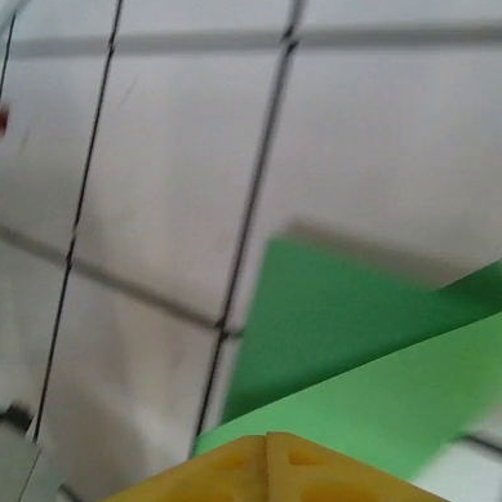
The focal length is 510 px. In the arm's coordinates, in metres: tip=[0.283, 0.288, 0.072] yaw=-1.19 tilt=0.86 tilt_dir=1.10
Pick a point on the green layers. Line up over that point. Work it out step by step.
Green layers: at (383, 347)
Spot straight below the gripper: (386, 425)
Offset right in the picture ~ 0.001 m
Offset up in the picture ~ 0.021 m
Picture right, in the arm's axes = (cos(yaw), sin(yaw)) = (cos(-1.19), sin(-1.19)) = (0.372, -0.928)
Picture up, in the arm's axes = (-sin(yaw), cos(yaw)) = (0.928, 0.372)
Move = offset right * picture right + offset up * picture up = 0.001 * (0.372, -0.928) + 0.021 * (0.928, 0.372) = (0.020, 0.007) m
New position = tip + move = (0.283, 0.288) + (0.020, 0.007) = (0.303, 0.295) m
Length of the move = sqrt(0.020**2 + 0.007**2) = 0.021 m
Lined up before moving (within 0.02 m)? 0.021 >= 0.02, so no
